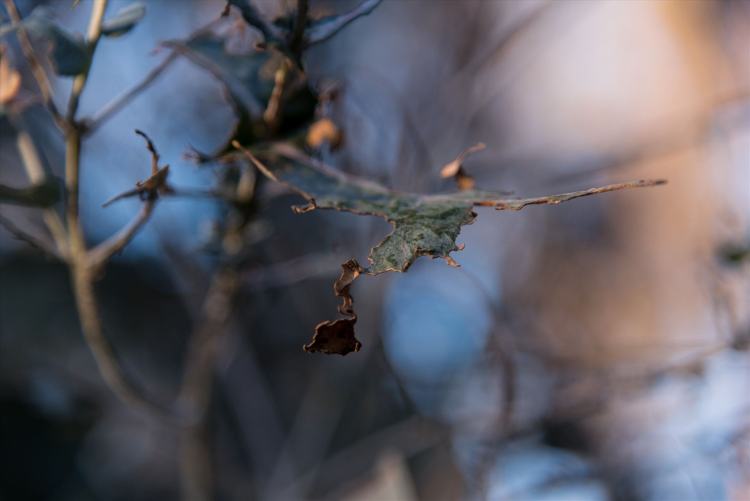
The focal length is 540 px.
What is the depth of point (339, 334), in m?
0.085
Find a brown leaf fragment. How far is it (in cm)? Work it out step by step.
Pixel: (341, 327)
Endpoints: (330, 354), (355, 260)
Size in the image = √((355 − 330)² + (354 − 260)²) = 97 px
Actual size ≈ 1.5 cm
Depth = focal length × actual size / size in the image = 540 × 1.5 / 97 = 8.4 cm
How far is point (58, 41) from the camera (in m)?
0.107
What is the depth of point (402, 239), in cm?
8.8
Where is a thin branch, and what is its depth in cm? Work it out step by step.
Pixel: (574, 194)
Endpoints: (478, 203), (665, 179)
Size in the image = √((665 − 478)² + (203 − 179)²) = 189 px
Actual size ≈ 2.9 cm
Depth = focal length × actual size / size in the image = 540 × 2.9 / 189 = 8.3 cm
